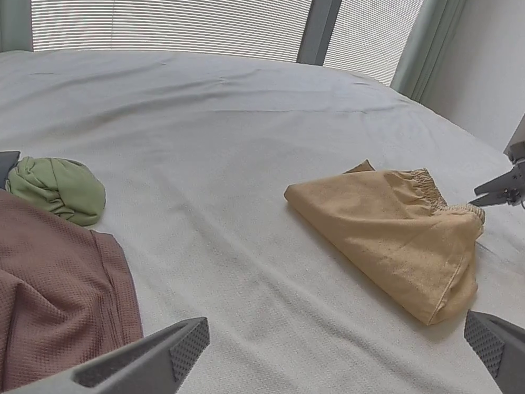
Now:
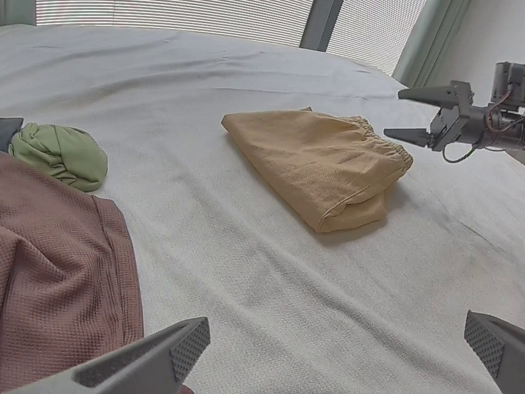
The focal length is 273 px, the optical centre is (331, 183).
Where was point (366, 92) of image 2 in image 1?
[365, 105]
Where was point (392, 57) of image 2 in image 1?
[390, 66]
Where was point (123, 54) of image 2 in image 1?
[119, 79]
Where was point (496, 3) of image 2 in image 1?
[490, 7]
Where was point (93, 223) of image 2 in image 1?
[92, 260]
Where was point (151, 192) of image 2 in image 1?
[150, 224]
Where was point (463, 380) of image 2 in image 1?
out of view
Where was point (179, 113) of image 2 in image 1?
[176, 138]
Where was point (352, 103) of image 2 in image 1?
[352, 117]
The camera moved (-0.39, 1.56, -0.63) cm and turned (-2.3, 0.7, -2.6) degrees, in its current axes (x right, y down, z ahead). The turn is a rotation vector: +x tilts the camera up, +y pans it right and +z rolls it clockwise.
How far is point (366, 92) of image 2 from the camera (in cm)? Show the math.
Same point in image 1: (365, 105)
Lens distortion: small
Without the rotation = (365, 105) rotated by (2.3, -0.7, 2.6) degrees = (366, 95)
Parallax in y = 95 - 92 = 3 px, too small to triangulate
Depth: about 97.0 cm
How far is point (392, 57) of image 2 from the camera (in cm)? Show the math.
Same point in image 1: (390, 66)
Lens distortion: too large to triangulate
Depth: about 183.0 cm
